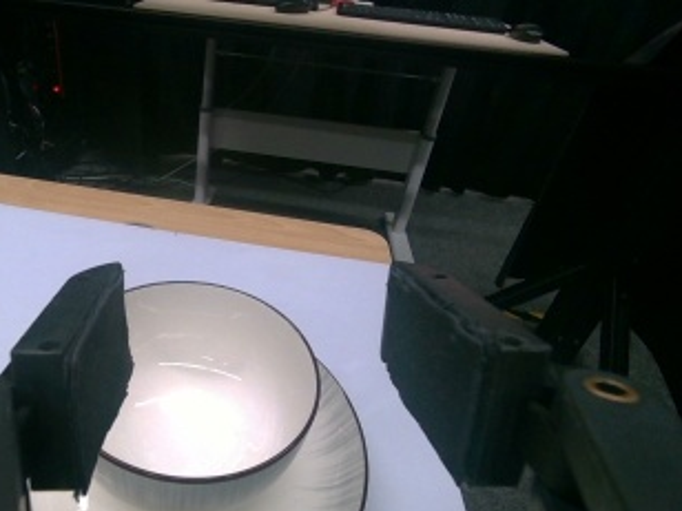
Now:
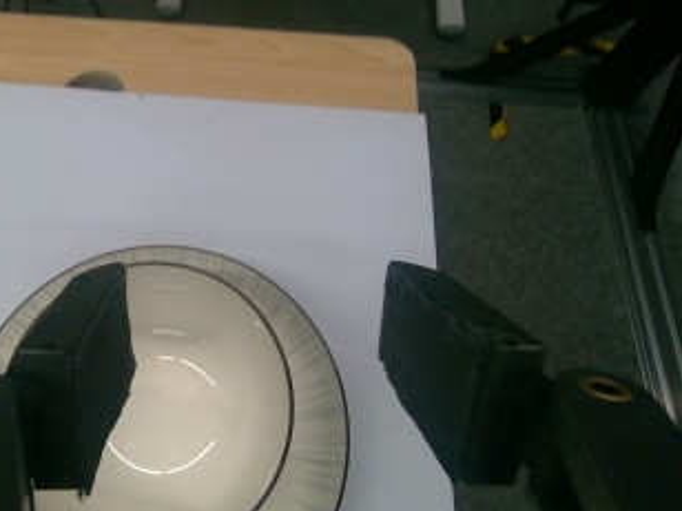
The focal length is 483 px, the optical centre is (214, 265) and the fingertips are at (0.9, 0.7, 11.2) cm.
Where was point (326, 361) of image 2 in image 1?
[340, 399]
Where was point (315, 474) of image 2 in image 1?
[335, 497]
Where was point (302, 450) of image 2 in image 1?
[320, 478]
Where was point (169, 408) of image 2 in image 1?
[190, 430]
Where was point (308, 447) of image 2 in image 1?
[327, 475]
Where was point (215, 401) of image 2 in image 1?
[235, 427]
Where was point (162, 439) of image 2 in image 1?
[182, 456]
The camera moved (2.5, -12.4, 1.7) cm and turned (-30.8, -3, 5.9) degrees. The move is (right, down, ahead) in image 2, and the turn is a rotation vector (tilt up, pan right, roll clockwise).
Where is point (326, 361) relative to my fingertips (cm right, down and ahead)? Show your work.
Same point in image 1: (340, 399)
Lens distortion: small
With the camera's turn undone = (340, 399) rotated by (30.8, 3, -5.9) degrees = (368, 118)
Parallax in y = 118 - 361 = -243 px
Pixels from centre = 118 - 265 = -147 px
Depth = (focal length * move down - pixels from centre * move ahead) / parallax = (483 * (-12.4) - (-147) * 1.7) / (-243) = (-5989.2 - (-249.9)) / (-243) = -5739.3 / (-243) = 23.6 cm
Right of the camera = (x - centre x) * depth / focal length = (326 - 214) * 23.6 / 483 = 5.5 cm
Down from the camera = (y - centre y) * depth / focal length = (361 - 265) * 23.6 / 483 = 4.7 cm
From the fingertips = (right, down, depth) - fingertips = (5.5, 4.7, 23.6) - (0.9, 0.7, 11.2) = (4.6, 4.0, 12.4) cm
If I closed now, would that point be between the fingertips? no
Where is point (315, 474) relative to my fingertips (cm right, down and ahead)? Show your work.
Same point in image 1: (335, 497)
Lens distortion: small
With the camera's turn undone = (335, 497) rotated by (30.8, 3, -5.9) degrees = (359, 209)
Parallax in y = 209 - 474 = -265 px
Pixels from centre = 209 - 265 = -56 px
Depth = (focal length * move down - pixels from centre * move ahead) / parallax = (483 * (-12.4) - (-56) * 1.7) / (-265) = (-5989.2 - (-95.2)) / (-265) = -5894 / (-265) = 22.2 cm
Right of the camera = (x - centre x) * depth / focal length = (315 - 214) * 22.2 / 483 = 4.6 cm
Down from the camera = (y - centre y) * depth / focal length = (474 - 265) * 22.2 / 483 = 9.6 cm
From the fingertips = (right, down, depth) - fingertips = (4.6, 9.6, 22.2) - (0.9, 0.7, 11.2) = (3.7, 8.9, 11.0) cm
If I closed now, would that point be between the fingertips? no
